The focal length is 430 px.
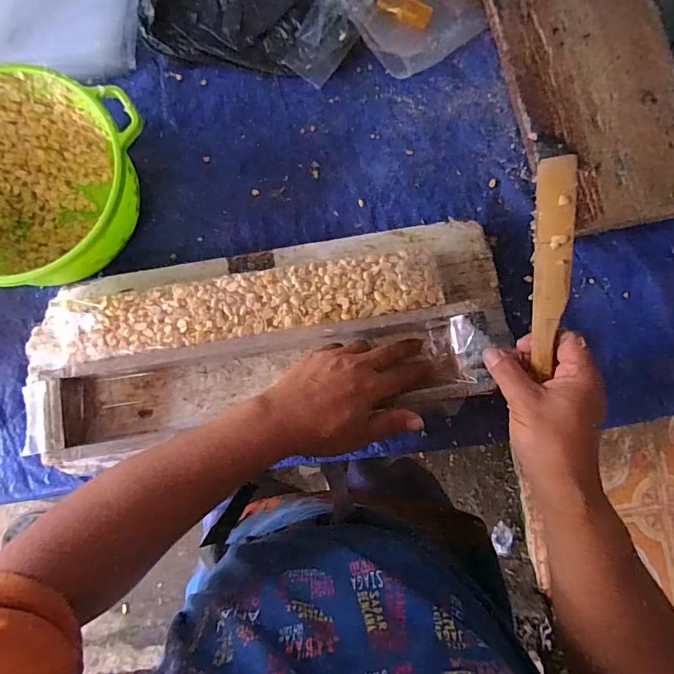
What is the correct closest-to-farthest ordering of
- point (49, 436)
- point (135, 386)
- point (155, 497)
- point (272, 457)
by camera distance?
point (155, 497) < point (272, 457) < point (49, 436) < point (135, 386)

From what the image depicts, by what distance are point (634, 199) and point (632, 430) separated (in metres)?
1.050

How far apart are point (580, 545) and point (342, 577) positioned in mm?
177

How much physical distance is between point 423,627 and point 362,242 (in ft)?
1.115

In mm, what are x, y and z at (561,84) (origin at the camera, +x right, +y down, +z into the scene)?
(248, -279, 475)

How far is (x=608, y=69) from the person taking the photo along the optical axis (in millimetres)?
476

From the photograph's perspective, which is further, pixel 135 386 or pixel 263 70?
pixel 263 70

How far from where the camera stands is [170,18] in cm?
49.1

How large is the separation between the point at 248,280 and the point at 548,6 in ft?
1.514

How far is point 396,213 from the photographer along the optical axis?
48.4 centimetres

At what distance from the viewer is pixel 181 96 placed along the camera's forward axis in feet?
1.629

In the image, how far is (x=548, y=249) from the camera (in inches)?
13.22

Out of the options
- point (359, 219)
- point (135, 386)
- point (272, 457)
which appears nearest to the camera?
point (272, 457)

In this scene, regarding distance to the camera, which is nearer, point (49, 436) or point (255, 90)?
point (49, 436)

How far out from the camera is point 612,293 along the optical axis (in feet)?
1.521

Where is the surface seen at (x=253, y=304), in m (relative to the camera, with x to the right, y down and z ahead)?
(-0.080, -0.031, 0.414)

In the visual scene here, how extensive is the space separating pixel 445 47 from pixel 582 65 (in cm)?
15.3

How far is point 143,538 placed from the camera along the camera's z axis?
0.310 metres

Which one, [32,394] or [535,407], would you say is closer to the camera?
[535,407]

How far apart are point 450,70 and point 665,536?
55.20 inches

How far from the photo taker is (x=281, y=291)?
1.359ft

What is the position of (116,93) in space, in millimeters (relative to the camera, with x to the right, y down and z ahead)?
(-206, -228, 402)

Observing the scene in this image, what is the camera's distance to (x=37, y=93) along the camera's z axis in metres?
0.426
